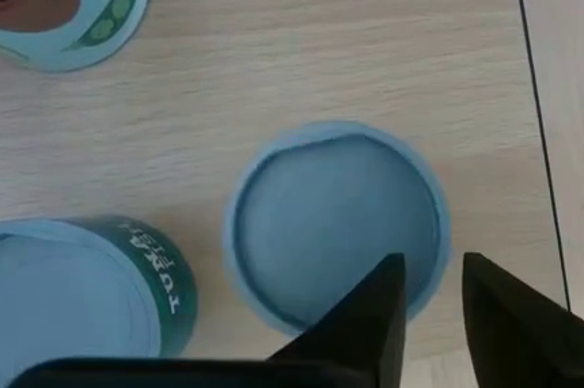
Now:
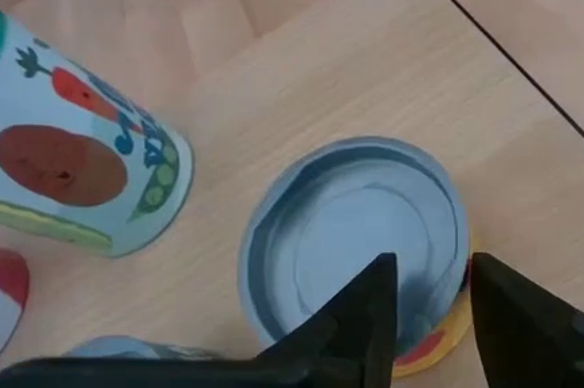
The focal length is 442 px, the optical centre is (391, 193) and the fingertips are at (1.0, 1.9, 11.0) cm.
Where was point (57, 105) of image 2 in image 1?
out of view
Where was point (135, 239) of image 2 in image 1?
[61, 65]
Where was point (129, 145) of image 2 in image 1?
out of view
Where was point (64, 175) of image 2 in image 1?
out of view
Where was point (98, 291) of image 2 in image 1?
out of view
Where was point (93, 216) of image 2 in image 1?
[19, 40]
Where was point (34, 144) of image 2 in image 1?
out of view
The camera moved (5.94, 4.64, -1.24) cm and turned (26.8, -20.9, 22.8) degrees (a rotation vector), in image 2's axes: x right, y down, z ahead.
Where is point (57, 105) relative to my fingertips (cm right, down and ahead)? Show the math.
Same point in image 1: out of view, so can't triangulate
Estimated depth ≈ 13.8 cm
Right of the camera ≈ -10.6 cm
Down from the camera ≈ -2.8 cm
Offset = (right, down, depth) − fingertips = (-10.6, -2.8, 13.8) − (1.0, 1.9, 11.0) = (-11.6, -4.7, 2.8) cm
Between the fingers? no
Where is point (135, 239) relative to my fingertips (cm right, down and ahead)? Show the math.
Same point in image 1: (61, 65)
Lens distortion: small
Corrected for the turn = (61, 65) rotated by (-26.8, 20.9, -22.8) degrees = (276, 367)
Shift in x = 276 − 135 = 141 px
Pixels from centre = 276 − 391 = -115 px
Depth = (focal length × move right − pixels from centre × move ahead) ÷ shift = (442 × 5.94 − (-115) × (-1.24)) ÷ 141 = (2625.48 − 142.6) ÷ 141 = 2482.88 ÷ 141 = 17.6 cm
Right of the camera ≈ -10.3 cm
Down from the camera ≈ 1.9 cm
Offset = (right, down, depth) − fingertips = (-10.3, 1.9, 17.6) − (1.0, 1.9, 11.0) = (-11.3, 0.0, 6.6) cm
Between the fingers? no
